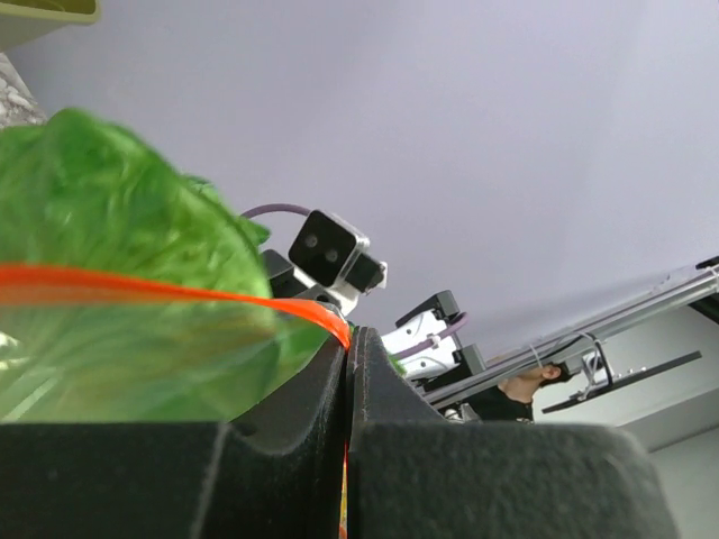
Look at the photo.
How far away does the spot at 474,94 sit from the point where this was shot (millimeters)? Just the number.
=> 730
Please verify whether the lens is less than 1700 millimeters from the spot at 43,118.
=> yep
The spot at 62,51 is how far from the camera (millimeters)? Just the number.
=> 704
